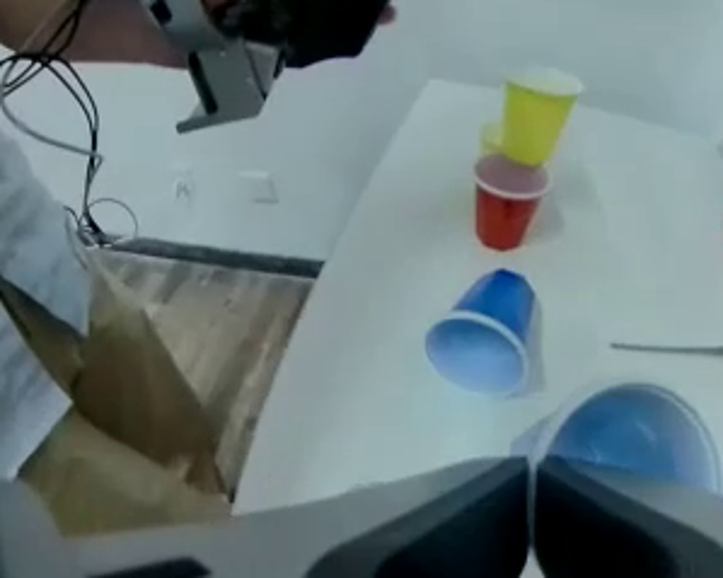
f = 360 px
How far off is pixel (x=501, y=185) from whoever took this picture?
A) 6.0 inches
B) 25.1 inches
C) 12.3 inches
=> C
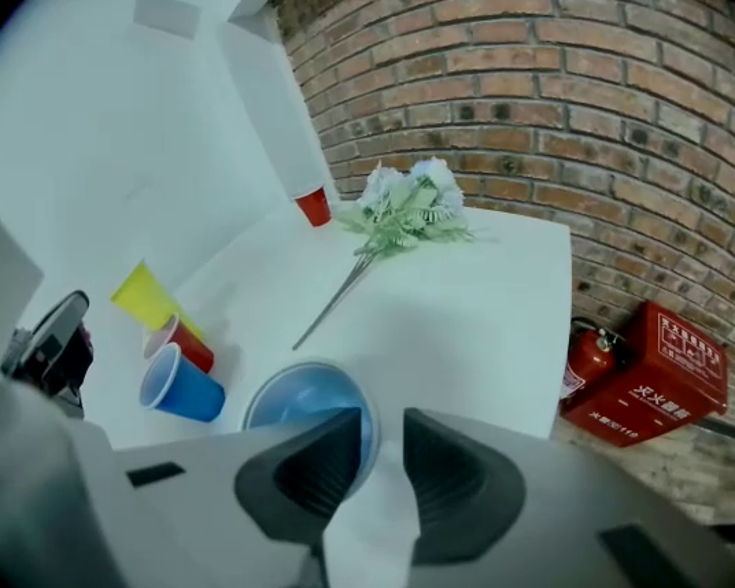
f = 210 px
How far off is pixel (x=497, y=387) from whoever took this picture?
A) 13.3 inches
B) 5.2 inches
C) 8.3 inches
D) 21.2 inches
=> B
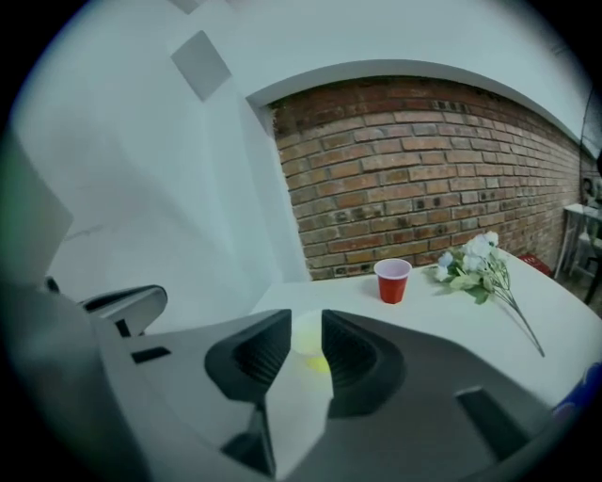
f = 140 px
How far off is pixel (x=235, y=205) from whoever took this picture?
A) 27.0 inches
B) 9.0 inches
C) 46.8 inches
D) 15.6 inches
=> D
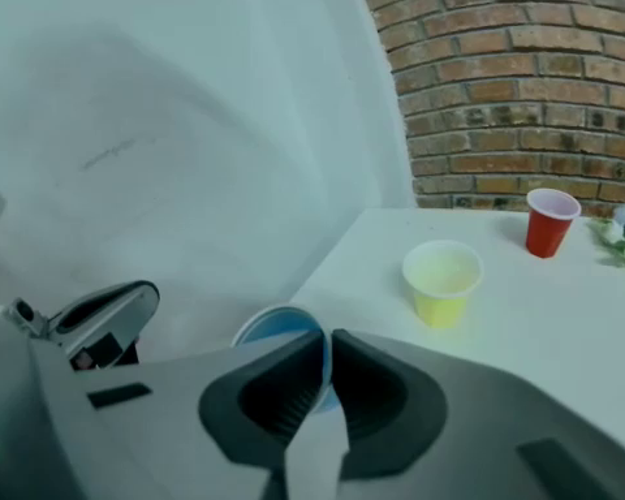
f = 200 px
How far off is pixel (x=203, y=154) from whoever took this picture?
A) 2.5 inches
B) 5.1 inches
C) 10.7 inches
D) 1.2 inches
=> C
